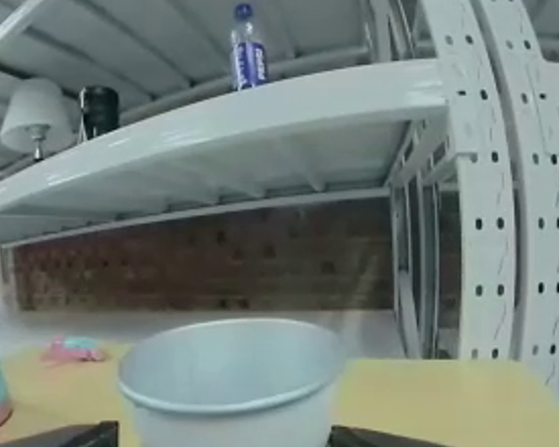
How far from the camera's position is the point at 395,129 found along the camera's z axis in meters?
0.366

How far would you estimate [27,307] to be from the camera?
51.94 inches

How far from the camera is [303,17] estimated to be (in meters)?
0.743

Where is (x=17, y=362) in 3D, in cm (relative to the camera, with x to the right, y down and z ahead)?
(-33.1, 17.0, 27.7)

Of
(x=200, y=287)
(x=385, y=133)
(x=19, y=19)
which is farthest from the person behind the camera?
(x=200, y=287)

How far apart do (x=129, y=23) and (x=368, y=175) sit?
2.273 ft

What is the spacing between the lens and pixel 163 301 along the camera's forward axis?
107.4cm

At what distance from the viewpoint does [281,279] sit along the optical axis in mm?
964

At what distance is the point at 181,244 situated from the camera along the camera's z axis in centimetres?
106.0

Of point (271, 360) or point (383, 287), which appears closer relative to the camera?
point (271, 360)

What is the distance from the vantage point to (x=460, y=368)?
0.260m

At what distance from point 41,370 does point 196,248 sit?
2.583 feet

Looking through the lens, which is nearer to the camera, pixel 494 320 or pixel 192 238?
pixel 494 320

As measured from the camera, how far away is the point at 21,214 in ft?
1.849

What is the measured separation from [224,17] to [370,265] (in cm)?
76.9

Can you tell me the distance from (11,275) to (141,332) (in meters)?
1.253

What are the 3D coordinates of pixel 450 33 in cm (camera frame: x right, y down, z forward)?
(16.7, -18.4, 27.0)
